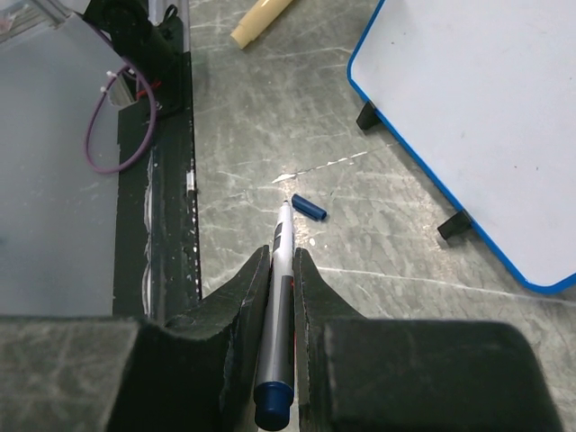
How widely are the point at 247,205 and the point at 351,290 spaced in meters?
0.154

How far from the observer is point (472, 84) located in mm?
289

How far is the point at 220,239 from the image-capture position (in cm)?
40.7

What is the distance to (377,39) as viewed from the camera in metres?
0.360

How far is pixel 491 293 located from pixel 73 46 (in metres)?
0.793

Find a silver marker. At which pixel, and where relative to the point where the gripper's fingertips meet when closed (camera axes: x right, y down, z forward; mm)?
(281,298), offset (1, 10, -31)

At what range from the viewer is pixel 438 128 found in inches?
12.57

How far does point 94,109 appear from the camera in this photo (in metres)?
0.565

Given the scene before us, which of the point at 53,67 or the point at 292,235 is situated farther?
the point at 53,67

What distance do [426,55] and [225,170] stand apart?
10.06 inches

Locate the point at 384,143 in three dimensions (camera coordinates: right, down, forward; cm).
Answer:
(9.8, -7.7, 38.4)

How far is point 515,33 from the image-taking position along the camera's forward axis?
258 mm

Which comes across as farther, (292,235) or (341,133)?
(341,133)

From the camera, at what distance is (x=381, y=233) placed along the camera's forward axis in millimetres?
349

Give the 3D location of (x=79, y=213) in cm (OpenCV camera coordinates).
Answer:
(-30.2, -0.1, 49.3)

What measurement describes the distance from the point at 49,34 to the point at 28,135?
256 millimetres

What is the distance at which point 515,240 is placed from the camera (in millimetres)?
279

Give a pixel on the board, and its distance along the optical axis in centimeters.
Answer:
[486, 118], 28.4 centimeters

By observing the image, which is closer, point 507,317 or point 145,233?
point 507,317
